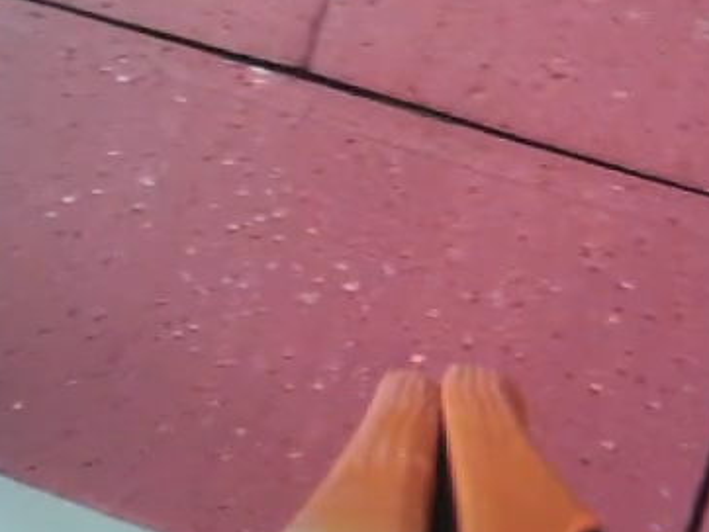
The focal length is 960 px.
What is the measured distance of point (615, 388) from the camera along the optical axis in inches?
8.96

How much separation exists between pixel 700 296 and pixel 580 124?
1.94 inches

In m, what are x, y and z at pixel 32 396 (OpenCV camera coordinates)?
(-0.083, 0.033, 0.267)

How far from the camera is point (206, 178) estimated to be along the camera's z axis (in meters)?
0.250

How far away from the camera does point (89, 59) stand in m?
0.256

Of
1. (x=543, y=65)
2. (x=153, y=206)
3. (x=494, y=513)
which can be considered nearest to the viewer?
(x=494, y=513)

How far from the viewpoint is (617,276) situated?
0.739 ft

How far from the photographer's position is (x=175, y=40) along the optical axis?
252 millimetres

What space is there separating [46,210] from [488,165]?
117 mm

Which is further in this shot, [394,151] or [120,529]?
[120,529]

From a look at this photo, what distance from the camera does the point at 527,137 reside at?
229 millimetres

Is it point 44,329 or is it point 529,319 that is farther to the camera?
point 44,329

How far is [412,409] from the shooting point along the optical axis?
0.104 m

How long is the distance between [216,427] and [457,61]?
11.1cm

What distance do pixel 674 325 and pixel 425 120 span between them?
7.7cm

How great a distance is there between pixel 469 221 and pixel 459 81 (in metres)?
0.035

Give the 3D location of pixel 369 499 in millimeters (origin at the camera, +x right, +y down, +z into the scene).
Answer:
(1, 20, 87)

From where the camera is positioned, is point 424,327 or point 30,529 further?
point 30,529

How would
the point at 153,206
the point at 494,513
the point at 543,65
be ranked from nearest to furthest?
the point at 494,513 → the point at 543,65 → the point at 153,206

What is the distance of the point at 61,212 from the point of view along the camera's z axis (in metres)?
0.261

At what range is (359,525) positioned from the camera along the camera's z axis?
0.083 metres

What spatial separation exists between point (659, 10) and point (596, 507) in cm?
11.9

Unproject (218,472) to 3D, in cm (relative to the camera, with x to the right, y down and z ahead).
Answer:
(-3.4, 5.2, 25.5)
